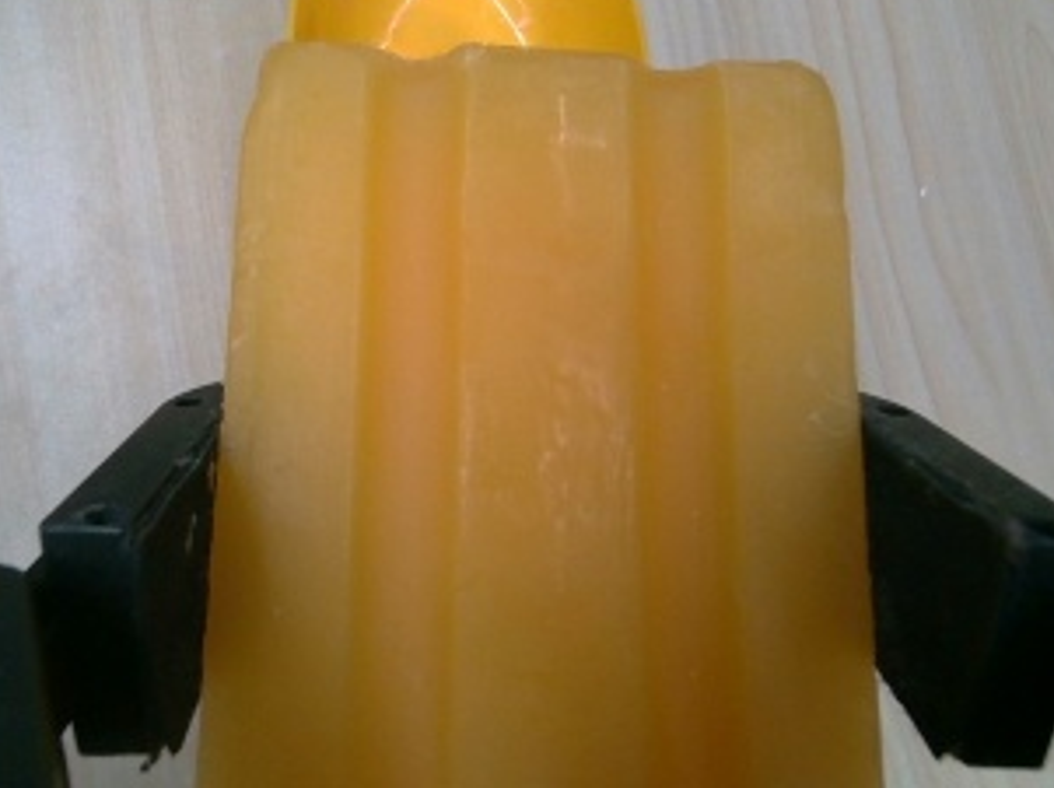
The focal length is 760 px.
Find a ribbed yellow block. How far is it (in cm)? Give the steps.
Location: (541, 586)
Endpoints: (229, 416), (856, 416)
Size in pixels = 856 - 229 = 627 px
True size ≈ 6.6 cm
Depth = focal length · true size / size in pixels = 760 · 6.6 / 627 = 8.0 cm
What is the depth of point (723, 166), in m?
0.083
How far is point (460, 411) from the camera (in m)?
0.077
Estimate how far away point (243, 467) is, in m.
0.079
